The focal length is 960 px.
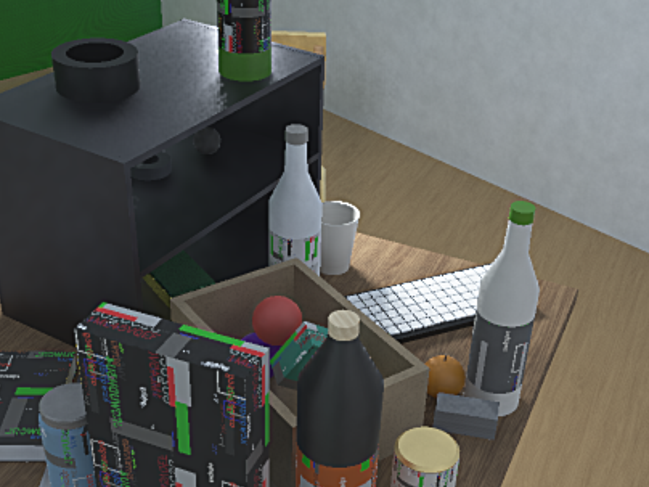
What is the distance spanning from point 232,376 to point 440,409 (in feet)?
1.373

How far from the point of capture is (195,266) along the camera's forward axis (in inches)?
59.09

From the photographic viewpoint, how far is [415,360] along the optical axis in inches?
46.73

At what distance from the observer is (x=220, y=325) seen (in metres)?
1.341

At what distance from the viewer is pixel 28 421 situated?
3.959ft

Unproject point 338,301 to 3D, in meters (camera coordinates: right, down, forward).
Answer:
(0.019, 0.078, 1.293)

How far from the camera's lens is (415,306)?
1.471 metres

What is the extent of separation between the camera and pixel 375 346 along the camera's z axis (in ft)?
4.082

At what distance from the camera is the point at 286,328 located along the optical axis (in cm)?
125.9

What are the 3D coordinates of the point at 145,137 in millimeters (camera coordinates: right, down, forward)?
(-223, -131, 1224)

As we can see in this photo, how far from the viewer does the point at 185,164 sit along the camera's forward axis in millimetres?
1514

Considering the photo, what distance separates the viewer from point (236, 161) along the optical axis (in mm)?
1530

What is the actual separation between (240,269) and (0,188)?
400 millimetres

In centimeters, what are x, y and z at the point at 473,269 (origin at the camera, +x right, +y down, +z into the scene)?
(24.4, 4.2, 157.3)
